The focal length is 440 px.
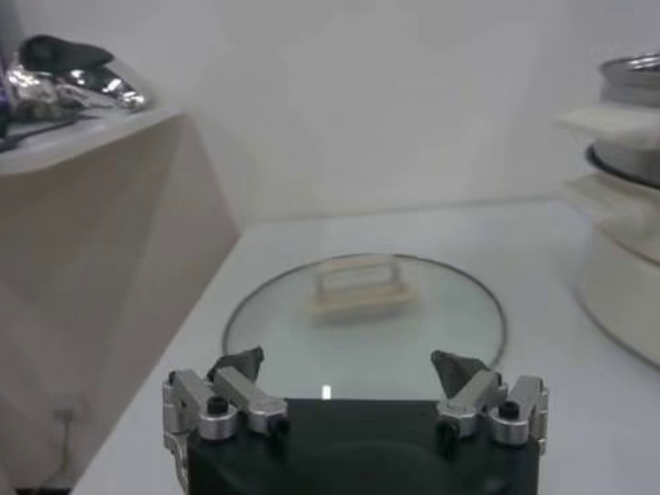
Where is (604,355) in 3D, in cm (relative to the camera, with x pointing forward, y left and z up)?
(36.7, -23.2, -9.1)

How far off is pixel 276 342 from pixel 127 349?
59.1 centimetres

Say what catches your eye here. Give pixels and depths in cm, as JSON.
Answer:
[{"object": "lid", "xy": [366, 322], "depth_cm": 45.0}]

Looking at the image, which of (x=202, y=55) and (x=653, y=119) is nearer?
(x=653, y=119)

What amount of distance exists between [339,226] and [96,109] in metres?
0.380

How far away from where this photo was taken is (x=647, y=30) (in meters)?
0.579

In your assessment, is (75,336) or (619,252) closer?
(619,252)

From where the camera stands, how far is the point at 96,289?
837mm

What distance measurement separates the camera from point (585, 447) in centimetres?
29.3

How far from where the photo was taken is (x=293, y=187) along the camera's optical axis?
719 mm

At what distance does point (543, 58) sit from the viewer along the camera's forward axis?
23.89 inches

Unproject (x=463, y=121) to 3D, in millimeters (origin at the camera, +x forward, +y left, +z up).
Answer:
(652, -197, 186)

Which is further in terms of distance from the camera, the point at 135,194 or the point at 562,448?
the point at 135,194

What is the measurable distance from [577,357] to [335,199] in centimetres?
44.0

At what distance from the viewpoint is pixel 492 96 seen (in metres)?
0.634

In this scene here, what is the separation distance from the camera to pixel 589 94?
0.620 metres

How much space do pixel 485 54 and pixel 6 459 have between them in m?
1.353

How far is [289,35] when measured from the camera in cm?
62.3
